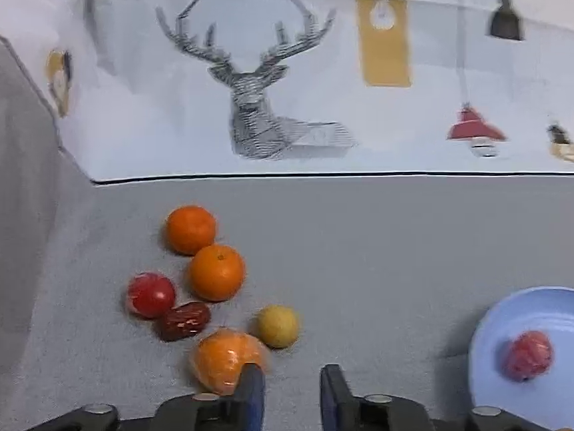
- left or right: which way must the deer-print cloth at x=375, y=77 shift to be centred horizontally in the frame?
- Left
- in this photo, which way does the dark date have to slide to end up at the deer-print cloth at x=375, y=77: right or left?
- Right
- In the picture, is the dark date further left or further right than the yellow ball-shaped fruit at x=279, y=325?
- Left
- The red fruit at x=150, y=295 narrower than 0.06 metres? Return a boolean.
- True
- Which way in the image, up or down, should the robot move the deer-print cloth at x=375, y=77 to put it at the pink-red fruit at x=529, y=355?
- Down
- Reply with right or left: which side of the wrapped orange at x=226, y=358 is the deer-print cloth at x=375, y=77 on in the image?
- Right
